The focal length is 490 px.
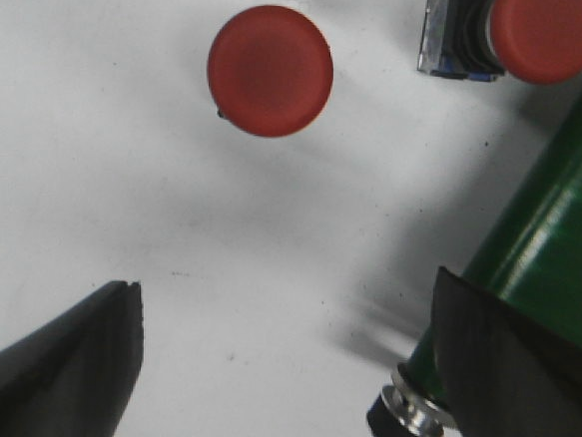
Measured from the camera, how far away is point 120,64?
0.21 metres

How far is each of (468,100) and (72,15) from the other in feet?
0.59

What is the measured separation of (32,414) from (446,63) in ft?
0.63

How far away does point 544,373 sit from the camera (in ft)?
0.25

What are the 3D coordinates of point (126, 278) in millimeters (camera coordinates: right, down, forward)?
(-79, 29, 238)

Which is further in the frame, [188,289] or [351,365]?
[351,365]

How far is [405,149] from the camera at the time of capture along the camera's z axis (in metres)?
0.23

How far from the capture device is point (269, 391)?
0.860ft

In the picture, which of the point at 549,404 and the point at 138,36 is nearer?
the point at 549,404

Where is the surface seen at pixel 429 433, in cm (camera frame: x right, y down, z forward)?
(5.2, 8.1, 19.0)

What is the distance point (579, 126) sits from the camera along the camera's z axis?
173mm

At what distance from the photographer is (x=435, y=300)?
0.12 metres

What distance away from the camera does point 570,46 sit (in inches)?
6.06

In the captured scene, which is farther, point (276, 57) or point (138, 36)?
point (138, 36)

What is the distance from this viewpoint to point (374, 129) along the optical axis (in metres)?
0.23

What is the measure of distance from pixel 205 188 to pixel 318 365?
11.1cm

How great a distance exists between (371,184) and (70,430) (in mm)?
182
